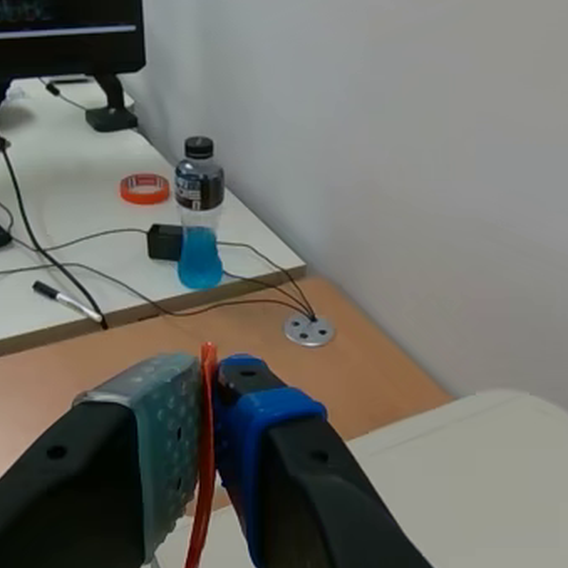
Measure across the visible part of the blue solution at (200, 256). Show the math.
Real span ≈ 9.3 cm
Endpoints: (200, 227), (200, 289)
Apparent span = 289 − 227 = 62 px
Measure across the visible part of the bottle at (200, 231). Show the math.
Real span ≈ 22.3 cm
Endpoints: (200, 138), (200, 289)
Apparent span = 289 − 138 = 151 px
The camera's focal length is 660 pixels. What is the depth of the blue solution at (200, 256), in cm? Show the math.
Depth = focal length × real span / apparent span = 660 × 9.3 / 62 = 99.0 cm
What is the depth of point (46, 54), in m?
1.157
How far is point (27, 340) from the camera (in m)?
0.897
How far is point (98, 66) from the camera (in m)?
1.209
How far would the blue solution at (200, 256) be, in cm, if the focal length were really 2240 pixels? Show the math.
Depth = focal length × real span / apparent span = 2240 × 9.3 / 62 = 336.0 cm
